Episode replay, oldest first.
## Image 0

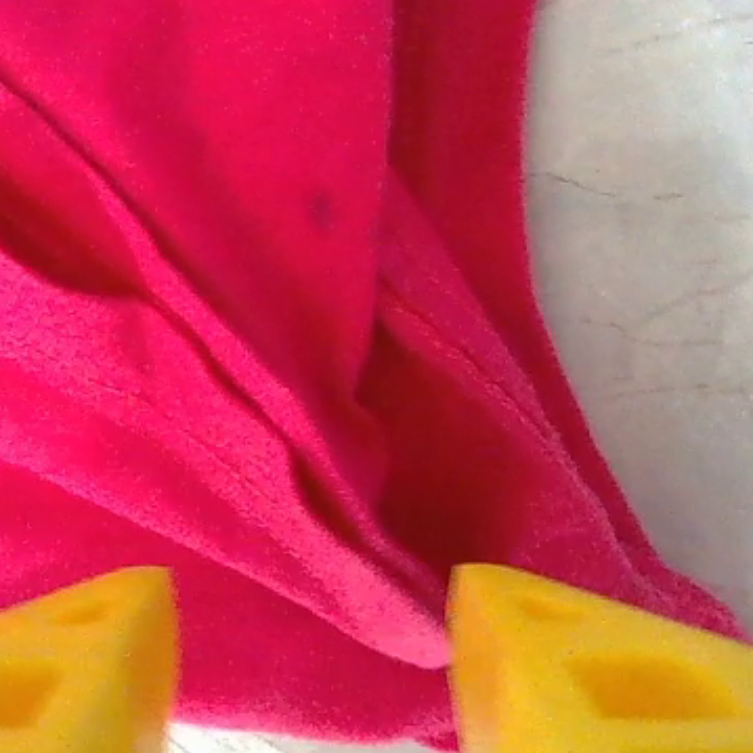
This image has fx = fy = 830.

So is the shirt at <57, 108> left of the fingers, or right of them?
left

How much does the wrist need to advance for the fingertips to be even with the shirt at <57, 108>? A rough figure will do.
7 cm

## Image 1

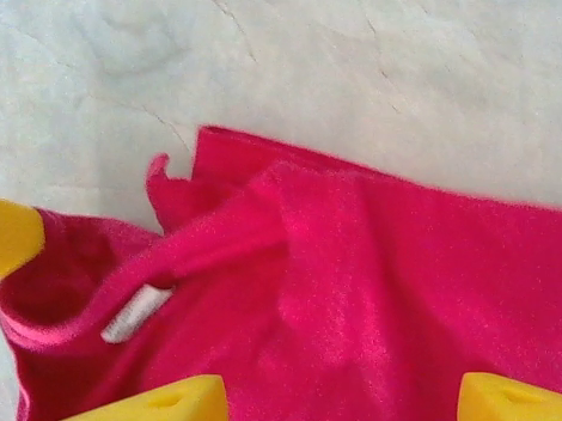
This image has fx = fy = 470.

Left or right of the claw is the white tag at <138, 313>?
left

